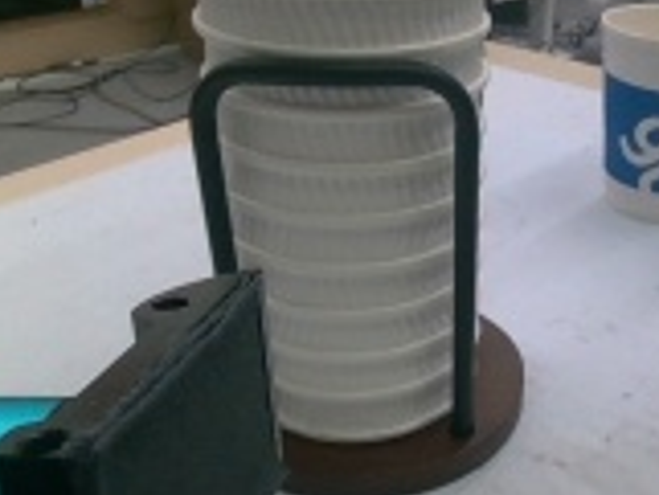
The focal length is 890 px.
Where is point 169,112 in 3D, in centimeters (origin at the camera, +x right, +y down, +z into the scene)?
(-40.0, -35.1, 252.2)

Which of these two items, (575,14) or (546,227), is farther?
(575,14)

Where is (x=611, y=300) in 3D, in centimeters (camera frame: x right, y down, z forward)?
(11.8, 2.2, 36.0)

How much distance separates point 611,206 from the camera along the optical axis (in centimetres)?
44.0

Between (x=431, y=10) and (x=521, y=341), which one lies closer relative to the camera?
(x=431, y=10)

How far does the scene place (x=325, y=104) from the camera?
225 millimetres

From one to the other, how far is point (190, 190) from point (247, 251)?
8.94 inches

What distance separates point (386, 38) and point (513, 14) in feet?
9.66

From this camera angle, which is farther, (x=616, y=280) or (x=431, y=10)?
(x=616, y=280)

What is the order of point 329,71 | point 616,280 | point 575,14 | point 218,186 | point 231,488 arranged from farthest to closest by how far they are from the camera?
1. point 575,14
2. point 616,280
3. point 218,186
4. point 329,71
5. point 231,488

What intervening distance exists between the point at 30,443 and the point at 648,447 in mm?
245

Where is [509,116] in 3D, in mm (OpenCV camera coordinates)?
(116, -85, 571)

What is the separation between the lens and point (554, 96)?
1.984ft

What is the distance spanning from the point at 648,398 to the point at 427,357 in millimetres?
93

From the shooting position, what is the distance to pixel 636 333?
336 millimetres

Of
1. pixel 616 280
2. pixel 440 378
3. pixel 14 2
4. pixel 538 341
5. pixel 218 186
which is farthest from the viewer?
pixel 14 2

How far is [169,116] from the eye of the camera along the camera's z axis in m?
2.48

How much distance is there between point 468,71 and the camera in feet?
0.77

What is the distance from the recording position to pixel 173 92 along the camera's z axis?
2661 mm

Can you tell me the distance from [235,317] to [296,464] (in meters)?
0.18

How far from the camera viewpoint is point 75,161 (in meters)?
0.54

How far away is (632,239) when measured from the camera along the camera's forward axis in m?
0.41

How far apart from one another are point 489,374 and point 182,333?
223 millimetres
